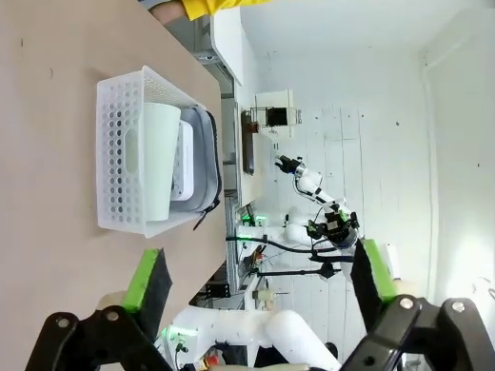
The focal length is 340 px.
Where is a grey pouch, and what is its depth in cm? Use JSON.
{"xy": [203, 200], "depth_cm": 60.2}
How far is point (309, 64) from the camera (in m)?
3.655
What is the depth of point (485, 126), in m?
2.427
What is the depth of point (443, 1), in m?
2.303
